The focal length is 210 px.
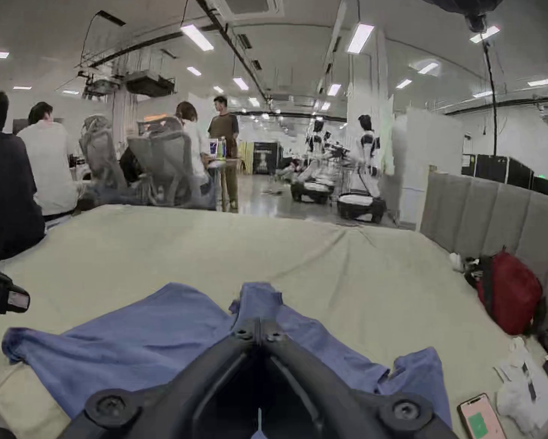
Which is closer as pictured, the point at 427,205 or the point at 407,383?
the point at 407,383

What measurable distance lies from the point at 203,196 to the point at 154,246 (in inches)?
42.27

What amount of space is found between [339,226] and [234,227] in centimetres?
51.2

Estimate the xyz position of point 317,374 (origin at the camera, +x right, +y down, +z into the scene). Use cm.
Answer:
(1.6, 5.4, 6.1)

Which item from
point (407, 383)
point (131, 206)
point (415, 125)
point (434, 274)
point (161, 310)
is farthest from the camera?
point (415, 125)

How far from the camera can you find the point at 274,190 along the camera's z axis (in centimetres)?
464.8

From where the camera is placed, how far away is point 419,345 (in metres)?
0.311

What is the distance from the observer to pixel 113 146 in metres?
1.205

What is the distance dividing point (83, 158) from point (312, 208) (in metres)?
3.199

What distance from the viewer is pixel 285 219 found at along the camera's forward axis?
1.067 metres

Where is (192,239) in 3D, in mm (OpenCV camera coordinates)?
(-296, 72, 736)

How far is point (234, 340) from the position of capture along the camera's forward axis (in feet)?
0.272

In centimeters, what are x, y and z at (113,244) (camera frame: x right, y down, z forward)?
(-57.1, 8.5, 61.6)

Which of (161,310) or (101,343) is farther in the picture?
(161,310)

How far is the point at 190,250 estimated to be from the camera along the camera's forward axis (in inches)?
25.50

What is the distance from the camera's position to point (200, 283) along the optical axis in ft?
1.586

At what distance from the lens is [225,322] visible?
359mm

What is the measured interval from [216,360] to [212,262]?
553 millimetres

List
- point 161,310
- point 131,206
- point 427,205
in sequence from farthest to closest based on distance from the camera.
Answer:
point 131,206 → point 427,205 → point 161,310

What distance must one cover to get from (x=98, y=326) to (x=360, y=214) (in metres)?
3.036

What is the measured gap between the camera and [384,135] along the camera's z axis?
301.5cm

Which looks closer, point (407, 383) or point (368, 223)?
point (407, 383)

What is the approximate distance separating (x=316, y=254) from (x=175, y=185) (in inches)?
42.79
